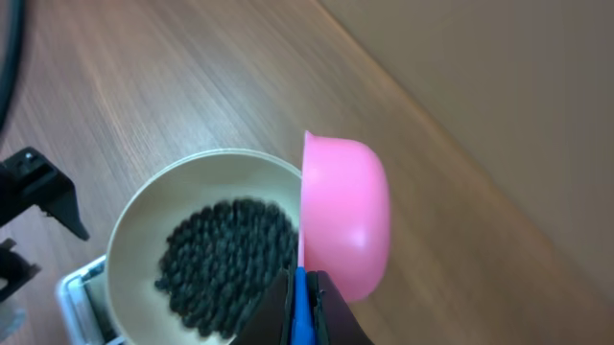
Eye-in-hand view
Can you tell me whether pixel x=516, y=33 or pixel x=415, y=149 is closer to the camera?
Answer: pixel x=516, y=33
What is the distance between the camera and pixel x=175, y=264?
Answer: 26.2 cm
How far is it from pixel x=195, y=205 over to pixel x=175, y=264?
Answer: 5.4 cm
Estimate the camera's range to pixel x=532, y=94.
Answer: 32.0 cm
